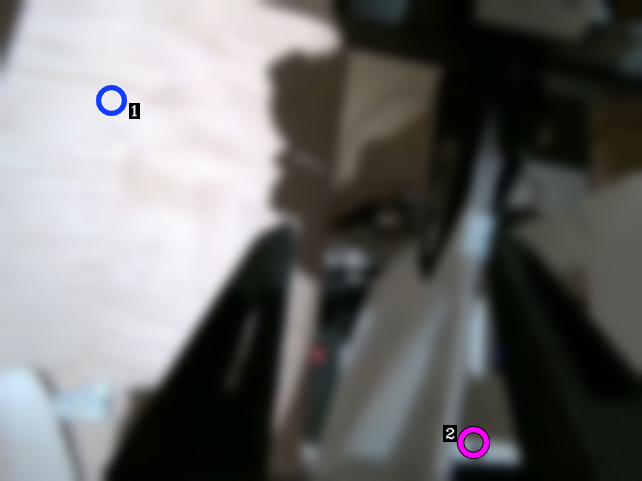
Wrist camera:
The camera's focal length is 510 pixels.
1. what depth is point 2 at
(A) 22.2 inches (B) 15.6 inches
B
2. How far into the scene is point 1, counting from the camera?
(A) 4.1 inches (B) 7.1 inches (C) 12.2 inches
C
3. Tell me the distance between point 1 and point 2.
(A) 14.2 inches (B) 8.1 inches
A
